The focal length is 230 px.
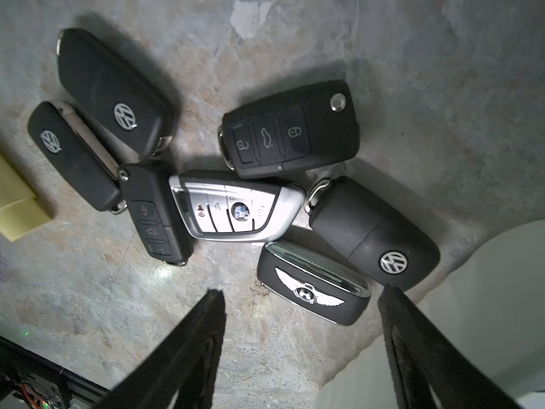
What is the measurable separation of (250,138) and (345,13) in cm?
6.7

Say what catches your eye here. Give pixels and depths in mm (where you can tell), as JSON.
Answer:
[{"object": "storage box", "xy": [533, 300]}, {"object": "silver key", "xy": [235, 209], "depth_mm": 126}, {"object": "winged-badge key", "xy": [309, 289], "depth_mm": 128}]

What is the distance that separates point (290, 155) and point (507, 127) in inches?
3.87

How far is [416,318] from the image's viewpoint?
0.07 meters

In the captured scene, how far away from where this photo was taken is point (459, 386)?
5.0cm

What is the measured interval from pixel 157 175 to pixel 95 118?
41mm

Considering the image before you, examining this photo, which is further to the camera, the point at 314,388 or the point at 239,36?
the point at 314,388

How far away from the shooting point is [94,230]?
0.19 metres

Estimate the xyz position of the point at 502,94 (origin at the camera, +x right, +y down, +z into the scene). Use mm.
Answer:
(100, -45, 89)

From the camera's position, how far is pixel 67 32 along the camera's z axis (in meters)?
0.12

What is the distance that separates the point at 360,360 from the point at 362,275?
0.06 m

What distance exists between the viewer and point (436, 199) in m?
0.11

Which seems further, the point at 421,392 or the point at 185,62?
the point at 185,62

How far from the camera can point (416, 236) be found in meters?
0.10

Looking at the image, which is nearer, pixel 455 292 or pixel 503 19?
pixel 503 19

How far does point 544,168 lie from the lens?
0.09 m

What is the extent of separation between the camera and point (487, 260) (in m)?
0.10

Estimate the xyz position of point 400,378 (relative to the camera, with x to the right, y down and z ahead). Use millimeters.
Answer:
(44, 56, 75)
